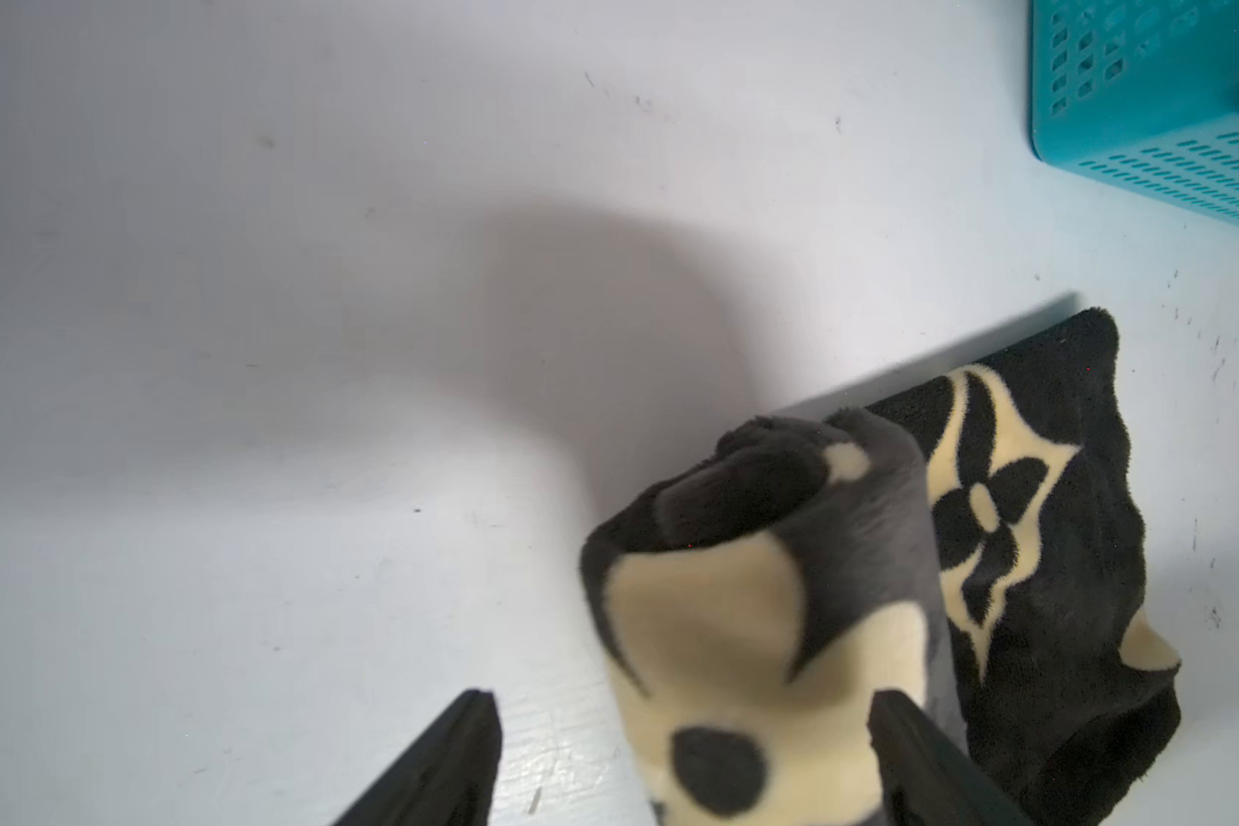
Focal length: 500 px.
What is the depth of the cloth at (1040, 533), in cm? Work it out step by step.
Actual size ≈ 24.9 cm
Endpoints: (990, 355), (1117, 801)
Size in pixels = √((1117 - 990)² + (801 - 355)²) = 464 px
Depth = focal length × actual size / size in pixels = 500 × 24.9 / 464 = 26.8 cm
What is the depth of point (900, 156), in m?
0.230
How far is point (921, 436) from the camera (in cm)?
21.7
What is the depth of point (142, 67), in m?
0.126
